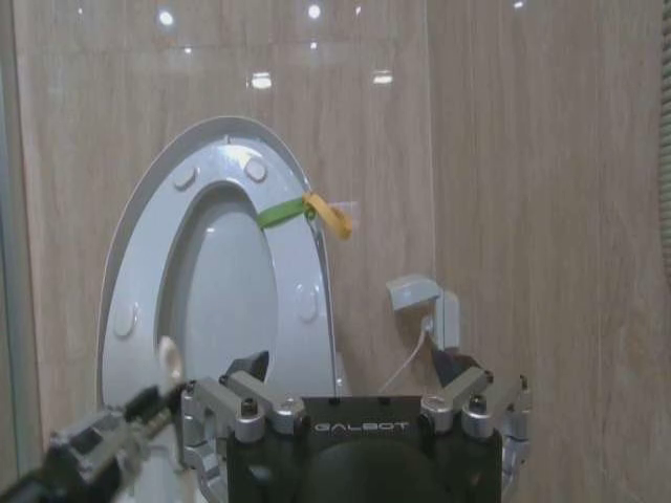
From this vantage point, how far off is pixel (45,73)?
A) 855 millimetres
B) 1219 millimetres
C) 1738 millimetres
A)
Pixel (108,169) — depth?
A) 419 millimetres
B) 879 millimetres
B)
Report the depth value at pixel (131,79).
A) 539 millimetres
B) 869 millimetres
B)
